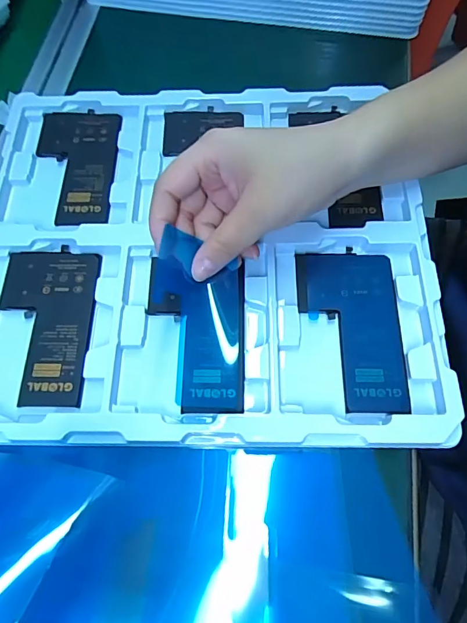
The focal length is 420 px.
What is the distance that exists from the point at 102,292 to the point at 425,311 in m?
0.216

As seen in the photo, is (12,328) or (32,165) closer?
(12,328)

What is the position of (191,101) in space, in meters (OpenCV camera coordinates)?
(-0.035, -0.174, 0.348)

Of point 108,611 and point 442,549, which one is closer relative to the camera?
point 108,611

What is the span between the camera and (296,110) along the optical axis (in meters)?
0.346

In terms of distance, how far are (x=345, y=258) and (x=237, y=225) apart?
92 mm

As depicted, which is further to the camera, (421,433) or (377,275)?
(377,275)

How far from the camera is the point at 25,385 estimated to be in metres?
0.265

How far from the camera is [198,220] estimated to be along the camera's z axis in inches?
10.96

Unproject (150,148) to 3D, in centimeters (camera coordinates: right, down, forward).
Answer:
(-6.7, -13.1, 33.8)

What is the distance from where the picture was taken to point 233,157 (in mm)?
237

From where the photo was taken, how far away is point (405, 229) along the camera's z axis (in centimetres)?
29.6

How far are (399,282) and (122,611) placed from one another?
0.812ft

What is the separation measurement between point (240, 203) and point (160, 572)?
200mm

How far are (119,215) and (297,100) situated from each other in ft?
0.568

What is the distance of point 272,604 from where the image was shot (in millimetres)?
202

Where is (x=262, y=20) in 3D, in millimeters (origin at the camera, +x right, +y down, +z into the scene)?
(27, -274, 394)

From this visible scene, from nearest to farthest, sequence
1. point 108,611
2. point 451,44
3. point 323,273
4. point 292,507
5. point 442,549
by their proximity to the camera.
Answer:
point 108,611
point 292,507
point 323,273
point 442,549
point 451,44

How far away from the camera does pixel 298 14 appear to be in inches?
15.08

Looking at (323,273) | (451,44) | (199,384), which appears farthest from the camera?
(451,44)

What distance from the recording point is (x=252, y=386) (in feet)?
0.865

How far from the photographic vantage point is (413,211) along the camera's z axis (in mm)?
300

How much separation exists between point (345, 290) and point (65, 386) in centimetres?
19.3
